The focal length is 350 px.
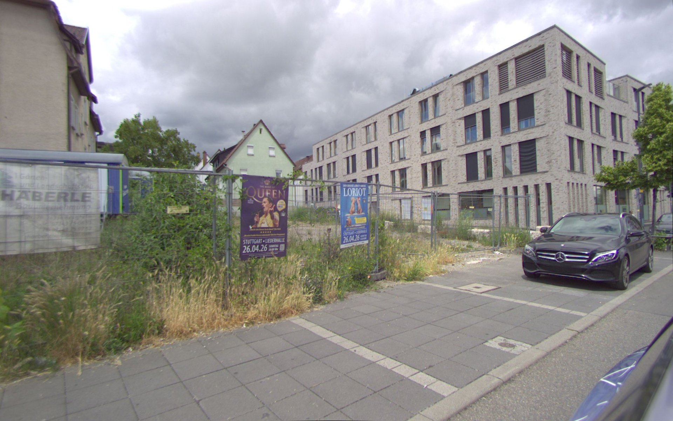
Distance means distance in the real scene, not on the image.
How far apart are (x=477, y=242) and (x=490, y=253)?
3.02m

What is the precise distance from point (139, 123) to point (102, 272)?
3707 centimetres

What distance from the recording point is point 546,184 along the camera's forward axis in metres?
25.7

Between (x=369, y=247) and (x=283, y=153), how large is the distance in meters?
33.3

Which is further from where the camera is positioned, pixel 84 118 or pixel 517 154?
pixel 517 154

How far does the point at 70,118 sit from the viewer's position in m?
16.8

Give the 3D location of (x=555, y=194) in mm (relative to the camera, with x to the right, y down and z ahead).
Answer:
(16111, -836, 25120)

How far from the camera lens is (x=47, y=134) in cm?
1566

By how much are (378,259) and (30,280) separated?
593 centimetres

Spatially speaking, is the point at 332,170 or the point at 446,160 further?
the point at 332,170

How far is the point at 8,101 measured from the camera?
593 inches

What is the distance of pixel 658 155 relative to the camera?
1256 centimetres

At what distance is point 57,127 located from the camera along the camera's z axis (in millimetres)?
15875

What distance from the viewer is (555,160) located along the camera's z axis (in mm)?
25064

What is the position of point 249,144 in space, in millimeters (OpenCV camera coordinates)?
(-8939, -6459, 37496)

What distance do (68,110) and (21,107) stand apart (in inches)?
64.8

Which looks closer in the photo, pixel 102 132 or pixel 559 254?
pixel 559 254

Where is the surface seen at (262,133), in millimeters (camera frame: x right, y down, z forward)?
(-7648, -7666, 38177)

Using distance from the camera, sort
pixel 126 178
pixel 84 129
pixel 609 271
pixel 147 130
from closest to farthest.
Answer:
pixel 609 271 → pixel 126 178 → pixel 84 129 → pixel 147 130

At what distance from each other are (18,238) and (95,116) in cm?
2510

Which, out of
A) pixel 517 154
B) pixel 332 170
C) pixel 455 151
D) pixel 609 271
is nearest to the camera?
pixel 609 271

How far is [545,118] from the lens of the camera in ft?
84.3

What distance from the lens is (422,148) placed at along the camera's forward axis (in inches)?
1477
